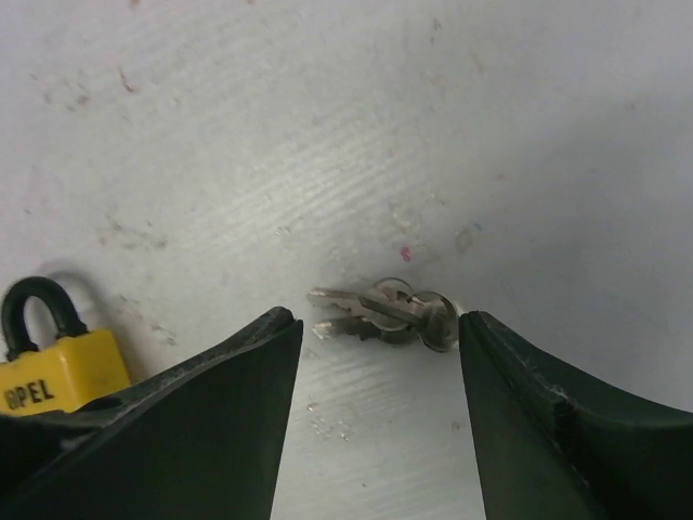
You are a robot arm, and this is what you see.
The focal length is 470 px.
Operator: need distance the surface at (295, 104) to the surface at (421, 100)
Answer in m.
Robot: 0.044 metres
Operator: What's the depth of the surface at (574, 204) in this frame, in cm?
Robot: 15.0 centimetres
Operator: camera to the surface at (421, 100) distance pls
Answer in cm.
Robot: 15.5 centimetres
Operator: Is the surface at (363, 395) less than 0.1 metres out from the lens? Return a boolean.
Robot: false
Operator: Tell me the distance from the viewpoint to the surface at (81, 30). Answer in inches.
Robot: 6.9 inches
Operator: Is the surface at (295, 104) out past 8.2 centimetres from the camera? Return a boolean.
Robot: true
